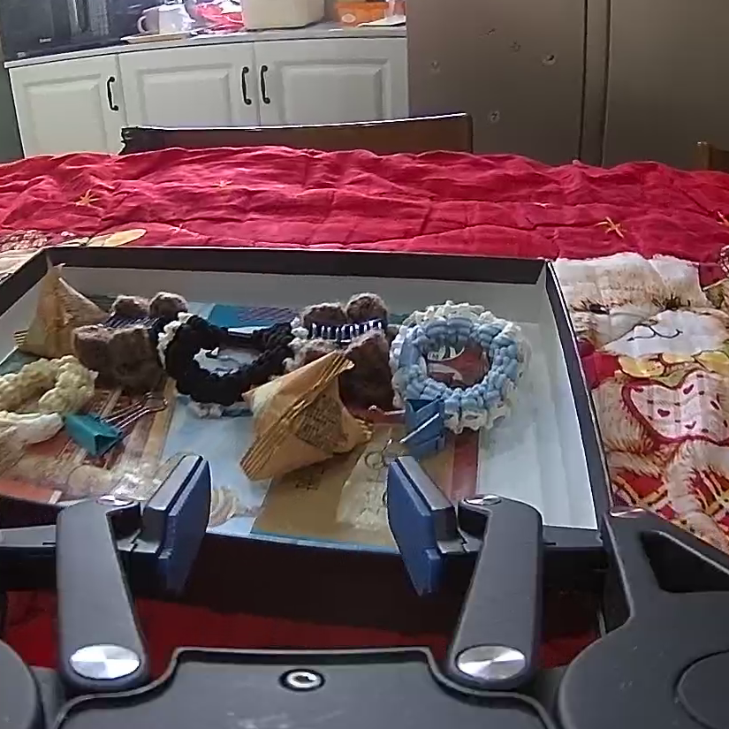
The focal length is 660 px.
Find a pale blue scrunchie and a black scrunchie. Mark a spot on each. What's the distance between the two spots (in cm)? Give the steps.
Pale blue scrunchie: at (449, 326), depth ≈ 30.2 cm
Black scrunchie: at (194, 334), depth ≈ 31.5 cm
Gap in the image plane ≈ 12.0 cm
Depth gap = 31.5 − 30.2 = 1.3 cm
Total distance = √(gap in the image plane² + depth gap²) = √(12.0² + 1.3²) = 12.1 cm
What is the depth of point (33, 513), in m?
0.20
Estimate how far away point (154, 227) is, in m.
0.54
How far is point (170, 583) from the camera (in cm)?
9.1
